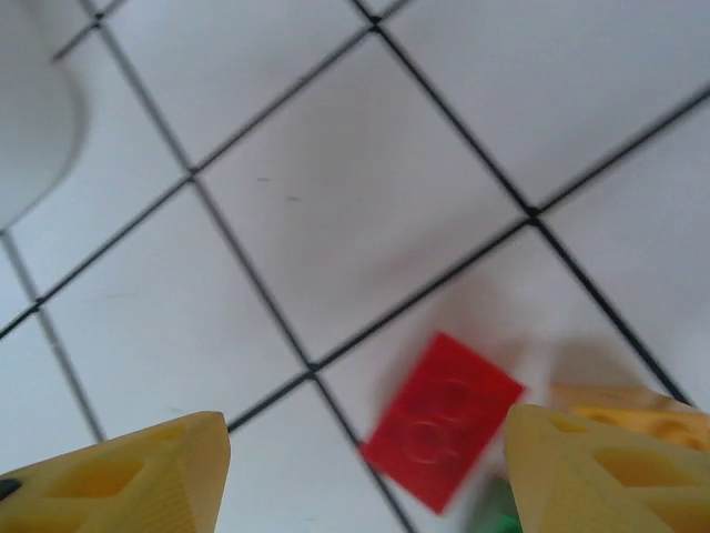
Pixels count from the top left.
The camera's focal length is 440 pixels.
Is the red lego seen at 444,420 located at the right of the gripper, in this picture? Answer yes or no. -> Yes.
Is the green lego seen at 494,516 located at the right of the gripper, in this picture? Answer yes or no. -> Yes.
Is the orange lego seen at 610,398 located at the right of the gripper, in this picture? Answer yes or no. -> Yes.
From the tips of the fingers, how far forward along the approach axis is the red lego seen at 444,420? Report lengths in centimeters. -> 3.2 centimetres.
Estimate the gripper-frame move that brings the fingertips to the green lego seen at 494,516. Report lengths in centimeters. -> 4.0 centimetres right / 5.3 centimetres down / 1.7 centimetres forward.
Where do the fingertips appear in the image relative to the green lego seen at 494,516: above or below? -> Above.
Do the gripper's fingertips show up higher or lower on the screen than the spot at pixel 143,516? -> Higher.
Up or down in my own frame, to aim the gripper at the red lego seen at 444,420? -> Down.
